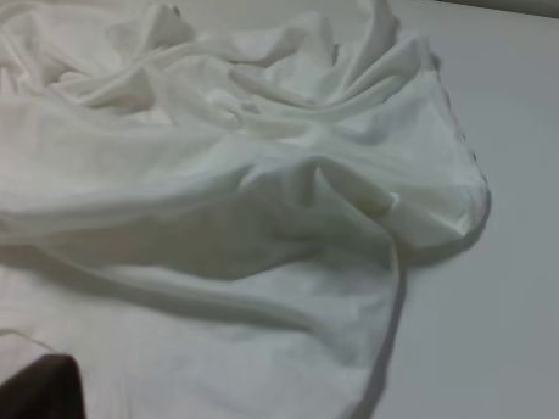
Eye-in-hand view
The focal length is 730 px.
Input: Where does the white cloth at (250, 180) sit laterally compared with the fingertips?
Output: 5.3 cm left.
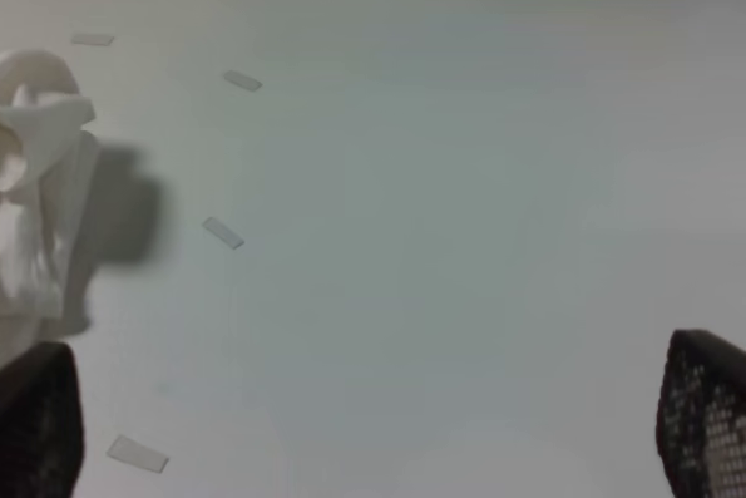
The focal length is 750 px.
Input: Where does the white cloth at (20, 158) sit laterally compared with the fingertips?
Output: 14.7 cm left.
